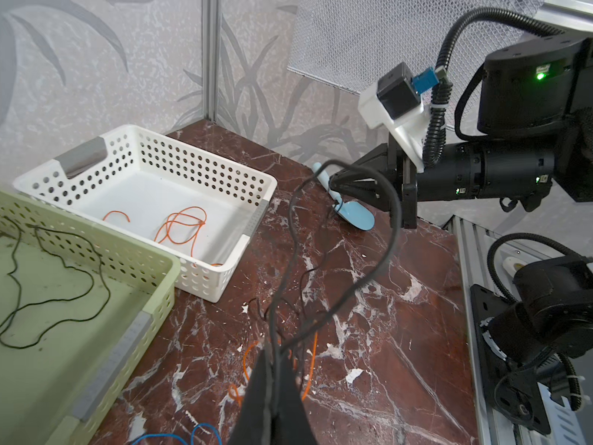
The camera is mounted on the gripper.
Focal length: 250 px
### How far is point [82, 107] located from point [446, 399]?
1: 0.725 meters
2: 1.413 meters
1

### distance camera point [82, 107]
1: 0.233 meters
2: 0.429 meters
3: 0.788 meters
2

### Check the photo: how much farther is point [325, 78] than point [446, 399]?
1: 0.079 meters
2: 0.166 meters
2

